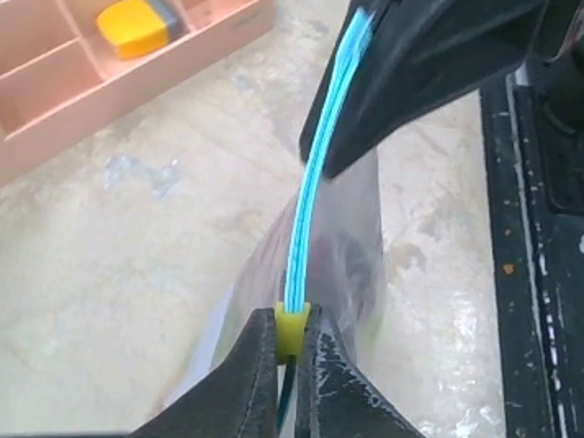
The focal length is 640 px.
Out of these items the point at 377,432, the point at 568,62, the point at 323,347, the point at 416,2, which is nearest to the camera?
the point at 377,432

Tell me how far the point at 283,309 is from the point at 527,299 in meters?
0.351

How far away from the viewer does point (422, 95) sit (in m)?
0.187

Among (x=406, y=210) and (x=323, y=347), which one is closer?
(x=323, y=347)

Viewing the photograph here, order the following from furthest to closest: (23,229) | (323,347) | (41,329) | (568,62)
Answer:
(568,62), (23,229), (41,329), (323,347)

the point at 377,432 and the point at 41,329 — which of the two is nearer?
the point at 377,432

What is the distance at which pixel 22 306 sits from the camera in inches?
16.44

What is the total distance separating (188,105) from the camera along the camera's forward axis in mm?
512

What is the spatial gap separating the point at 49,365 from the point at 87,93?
0.187m

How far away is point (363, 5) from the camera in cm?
16.2

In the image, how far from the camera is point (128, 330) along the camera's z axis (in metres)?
0.415

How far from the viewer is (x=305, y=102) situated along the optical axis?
20.63 inches

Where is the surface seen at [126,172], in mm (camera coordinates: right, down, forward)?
(-121, -34, 476)

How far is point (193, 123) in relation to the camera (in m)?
0.503

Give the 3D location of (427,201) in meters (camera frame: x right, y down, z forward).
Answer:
(0.104, -0.013, 0.484)

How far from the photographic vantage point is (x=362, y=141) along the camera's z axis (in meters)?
0.176

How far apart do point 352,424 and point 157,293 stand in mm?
361

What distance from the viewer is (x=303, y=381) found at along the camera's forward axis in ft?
0.327

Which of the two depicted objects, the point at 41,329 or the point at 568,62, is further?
the point at 568,62

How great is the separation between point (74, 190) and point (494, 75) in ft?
1.141

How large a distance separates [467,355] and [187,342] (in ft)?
0.611

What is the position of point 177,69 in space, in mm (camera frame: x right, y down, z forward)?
(-90, -119, 509)

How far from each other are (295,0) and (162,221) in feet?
0.843
